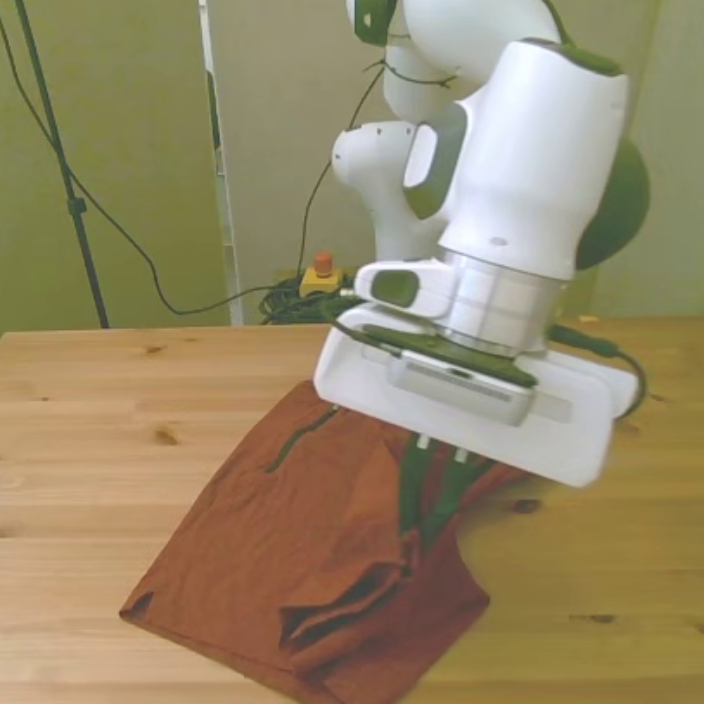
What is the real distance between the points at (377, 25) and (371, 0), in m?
0.03
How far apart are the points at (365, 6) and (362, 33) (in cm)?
4.0
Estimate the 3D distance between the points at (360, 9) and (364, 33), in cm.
3.3
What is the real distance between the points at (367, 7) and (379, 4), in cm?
1.8
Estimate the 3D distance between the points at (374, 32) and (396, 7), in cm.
3.9
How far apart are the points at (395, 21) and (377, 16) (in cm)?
2.1
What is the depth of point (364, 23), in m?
0.77
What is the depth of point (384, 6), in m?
0.75
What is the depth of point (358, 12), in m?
0.76
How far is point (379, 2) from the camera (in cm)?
73.5
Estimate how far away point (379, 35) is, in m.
0.78
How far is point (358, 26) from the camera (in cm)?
77.9
